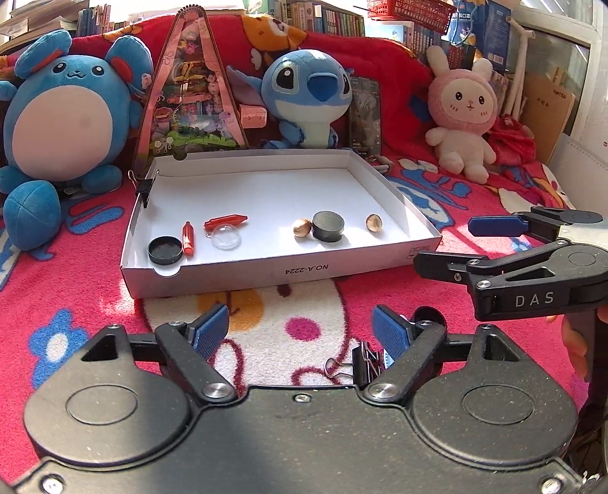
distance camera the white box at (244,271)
Around 215 mm.
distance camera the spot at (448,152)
Around 536 mm.
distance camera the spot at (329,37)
Around 448 mm.
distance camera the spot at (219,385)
Around 61 mm.
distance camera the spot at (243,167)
Around 394 mm.
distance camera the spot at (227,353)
Around 181 mm.
